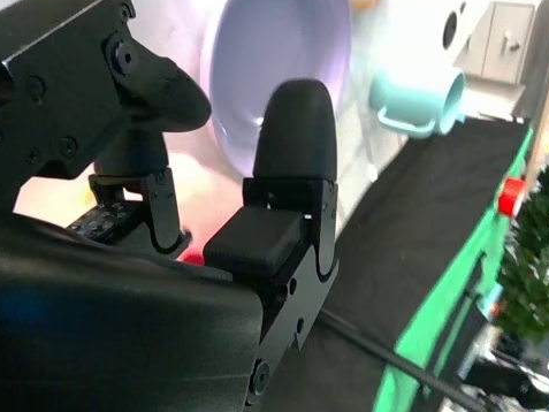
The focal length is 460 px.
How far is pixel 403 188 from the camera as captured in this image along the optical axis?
3.486 feet

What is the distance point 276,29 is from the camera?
1.281ft

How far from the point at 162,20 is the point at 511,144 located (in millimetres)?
1028

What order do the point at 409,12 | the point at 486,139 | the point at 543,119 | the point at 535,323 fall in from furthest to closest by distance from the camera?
1. the point at 535,323
2. the point at 543,119
3. the point at 486,139
4. the point at 409,12

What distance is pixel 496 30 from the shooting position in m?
1.846

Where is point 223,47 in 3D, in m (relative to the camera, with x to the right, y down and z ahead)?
(-0.039, -0.120, 0.341)

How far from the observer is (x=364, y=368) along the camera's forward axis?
0.887 m

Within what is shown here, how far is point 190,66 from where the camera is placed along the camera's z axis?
32.4 cm

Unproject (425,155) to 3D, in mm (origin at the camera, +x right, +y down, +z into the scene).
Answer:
(368, -123, 1108)

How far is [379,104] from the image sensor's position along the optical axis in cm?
57.2

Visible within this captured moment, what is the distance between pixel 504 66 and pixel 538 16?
0.220m

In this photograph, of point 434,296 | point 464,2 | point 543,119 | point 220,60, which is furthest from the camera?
point 543,119

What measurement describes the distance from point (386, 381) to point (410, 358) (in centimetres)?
8.8

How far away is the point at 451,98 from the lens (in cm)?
56.3

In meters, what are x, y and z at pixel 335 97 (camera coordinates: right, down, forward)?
(0.065, -0.116, 0.482)

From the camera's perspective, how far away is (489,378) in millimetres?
2685

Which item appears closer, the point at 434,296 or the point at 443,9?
the point at 443,9

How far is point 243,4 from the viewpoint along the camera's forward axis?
0.346 meters

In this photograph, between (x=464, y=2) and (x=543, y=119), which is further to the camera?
(x=543, y=119)

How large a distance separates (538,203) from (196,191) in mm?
3474

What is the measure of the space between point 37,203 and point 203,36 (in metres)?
0.163

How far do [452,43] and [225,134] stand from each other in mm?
613

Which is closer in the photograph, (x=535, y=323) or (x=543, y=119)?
(x=543, y=119)
